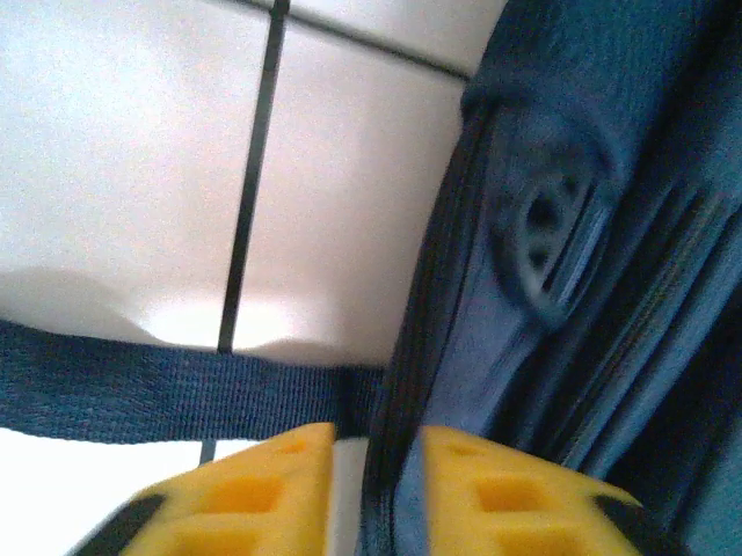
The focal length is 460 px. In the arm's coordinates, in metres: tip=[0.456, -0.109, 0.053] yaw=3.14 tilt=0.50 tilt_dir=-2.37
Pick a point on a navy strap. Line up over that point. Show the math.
Navy strap: at (151, 394)
Spot straight below the gripper: (322, 383)
Offset right in the image ~ -0.045 m
Offset up in the image ~ 0.002 m
Image right, in the arm's axes = (cos(yaw), sin(yaw)) = (cos(3.14), sin(3.14)) = (-1.000, 0.002)
Image up, in the arm's axes = (-sin(yaw), cos(yaw)) = (-0.002, -1.000)
Move = offset right * image right + offset up * image up = -0.045 * (-1.000, 0.002) + 0.002 * (-0.002, -1.000) = (0.045, -0.002) m
New position = tip + move = (0.456, -0.109) + (0.045, -0.002) = (0.501, -0.111) m
Distance to move = sqrt(0.045**2 + (-0.002)**2) = 0.045 m
Lined up already (within 0.02 m)? 0.045 >= 0.02, so no
